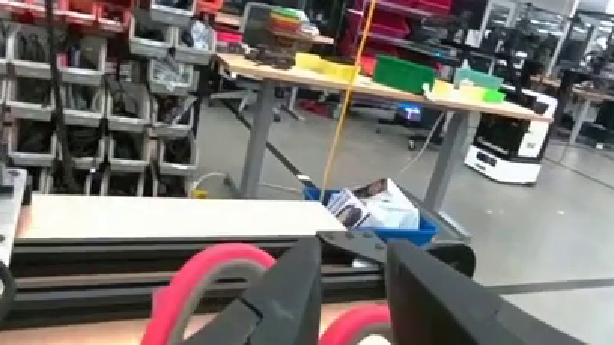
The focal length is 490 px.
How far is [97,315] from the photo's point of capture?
29.8 centimetres

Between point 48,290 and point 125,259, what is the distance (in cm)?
5.8

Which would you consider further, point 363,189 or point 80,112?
point 363,189

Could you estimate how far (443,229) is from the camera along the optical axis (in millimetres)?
2810

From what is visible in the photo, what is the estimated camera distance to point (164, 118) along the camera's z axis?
189.3 centimetres

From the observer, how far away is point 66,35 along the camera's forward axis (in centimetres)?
169.6

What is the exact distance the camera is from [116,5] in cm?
172.4

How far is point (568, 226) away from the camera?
331.8 cm

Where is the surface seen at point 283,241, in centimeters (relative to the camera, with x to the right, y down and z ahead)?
(-2.0, 5.9, 42.0)

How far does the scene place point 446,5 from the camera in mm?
4218

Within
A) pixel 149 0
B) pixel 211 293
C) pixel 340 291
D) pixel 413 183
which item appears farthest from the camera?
pixel 413 183

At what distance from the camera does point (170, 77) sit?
1.823 m

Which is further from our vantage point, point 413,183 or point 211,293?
point 413,183

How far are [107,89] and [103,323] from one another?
1.649m

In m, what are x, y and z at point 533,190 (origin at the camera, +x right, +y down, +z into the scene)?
(1.835, 0.146, 3.947)

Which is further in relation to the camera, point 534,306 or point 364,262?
point 534,306

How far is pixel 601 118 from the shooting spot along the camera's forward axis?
220.10 inches

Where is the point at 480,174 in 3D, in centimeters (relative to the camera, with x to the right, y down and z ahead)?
(145.3, 1.2, 408.1)

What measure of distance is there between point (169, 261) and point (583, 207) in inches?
164.11

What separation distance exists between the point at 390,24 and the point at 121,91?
3055 millimetres

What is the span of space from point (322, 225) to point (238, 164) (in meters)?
2.572

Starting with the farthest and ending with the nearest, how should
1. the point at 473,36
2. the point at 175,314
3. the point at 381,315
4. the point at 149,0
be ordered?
the point at 473,36 > the point at 149,0 > the point at 381,315 > the point at 175,314

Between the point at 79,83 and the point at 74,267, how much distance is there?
1.599 m
